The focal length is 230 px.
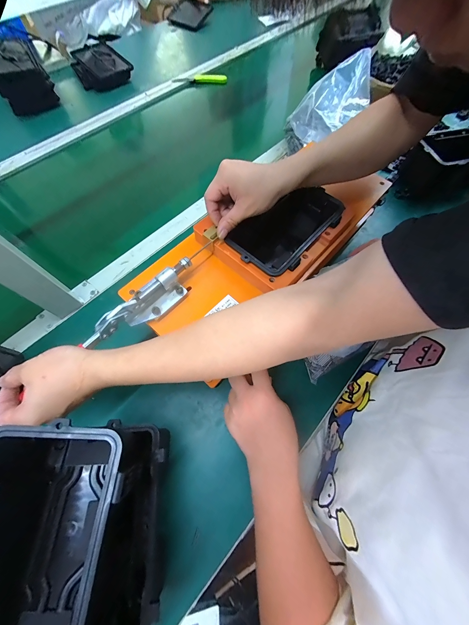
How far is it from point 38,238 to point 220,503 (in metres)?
0.83

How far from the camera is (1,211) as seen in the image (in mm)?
594

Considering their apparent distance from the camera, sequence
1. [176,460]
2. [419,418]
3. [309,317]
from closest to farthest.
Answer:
[309,317], [419,418], [176,460]

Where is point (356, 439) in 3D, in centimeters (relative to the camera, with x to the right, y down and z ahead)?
(13.6, 14.2, 26.3)

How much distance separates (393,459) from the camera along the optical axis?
0.715ft

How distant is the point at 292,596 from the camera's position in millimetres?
226

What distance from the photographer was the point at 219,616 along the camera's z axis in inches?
16.14

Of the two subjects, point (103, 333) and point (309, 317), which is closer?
point (309, 317)

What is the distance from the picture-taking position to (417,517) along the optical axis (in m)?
0.18

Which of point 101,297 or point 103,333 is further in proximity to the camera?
point 101,297

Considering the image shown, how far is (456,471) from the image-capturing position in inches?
7.09

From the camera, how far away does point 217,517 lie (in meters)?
0.29

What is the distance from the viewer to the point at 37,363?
231 millimetres

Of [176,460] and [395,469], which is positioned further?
[176,460]

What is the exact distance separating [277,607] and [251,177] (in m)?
0.45

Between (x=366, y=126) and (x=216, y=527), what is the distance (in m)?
0.54

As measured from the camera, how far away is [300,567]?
22.9cm

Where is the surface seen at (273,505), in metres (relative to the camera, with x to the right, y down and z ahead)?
(0.041, 0.201, 0.246)

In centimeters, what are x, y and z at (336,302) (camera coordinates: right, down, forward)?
(7.1, -0.7, 16.3)

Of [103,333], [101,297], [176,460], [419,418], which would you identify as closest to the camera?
[419,418]

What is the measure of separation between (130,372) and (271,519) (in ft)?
0.69

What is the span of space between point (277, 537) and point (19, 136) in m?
1.03

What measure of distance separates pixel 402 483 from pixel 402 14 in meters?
0.33
